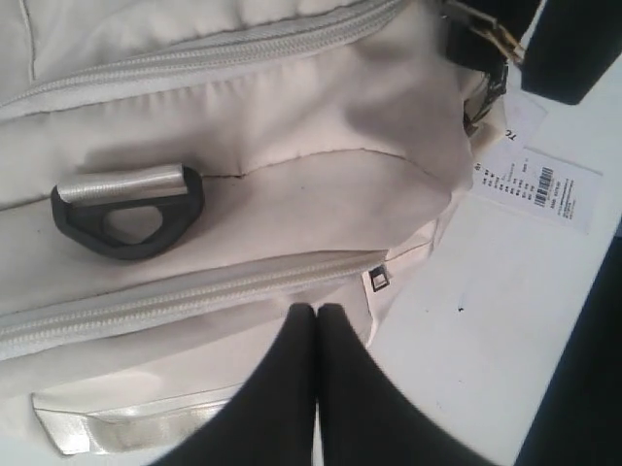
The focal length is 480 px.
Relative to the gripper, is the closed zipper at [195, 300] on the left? yes
